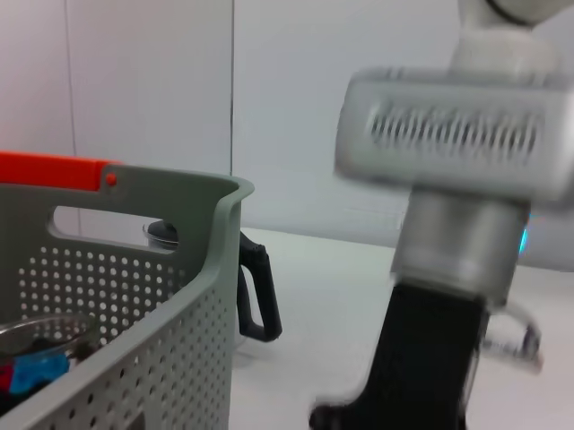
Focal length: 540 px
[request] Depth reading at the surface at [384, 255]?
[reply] 82.2 cm
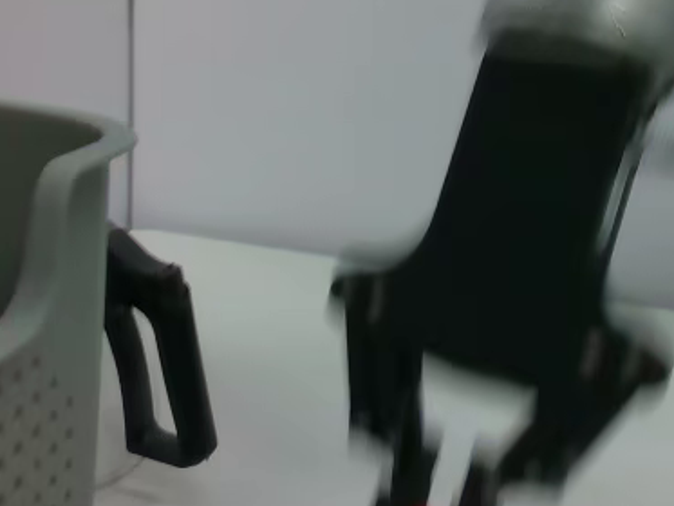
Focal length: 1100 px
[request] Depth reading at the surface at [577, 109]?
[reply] 30.4 cm
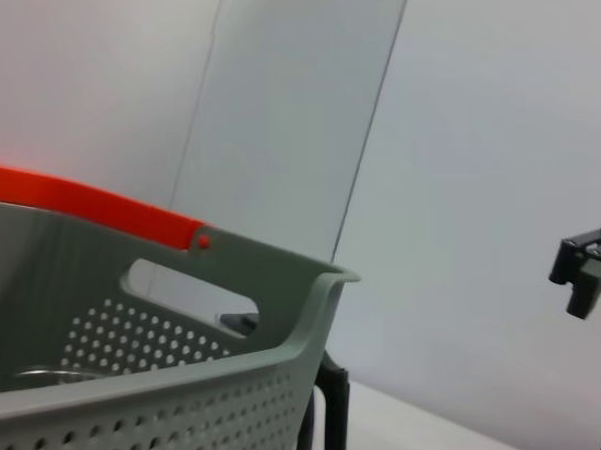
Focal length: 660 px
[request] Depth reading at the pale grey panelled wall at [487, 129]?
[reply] 86.0 cm
